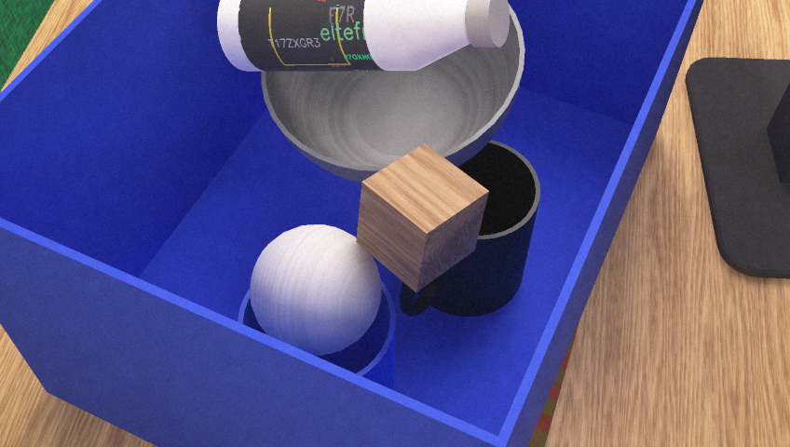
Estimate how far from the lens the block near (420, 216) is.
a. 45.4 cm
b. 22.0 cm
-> a
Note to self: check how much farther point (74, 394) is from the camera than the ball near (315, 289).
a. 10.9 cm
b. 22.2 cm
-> a
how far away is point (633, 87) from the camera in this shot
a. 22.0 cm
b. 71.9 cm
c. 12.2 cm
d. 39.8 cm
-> b
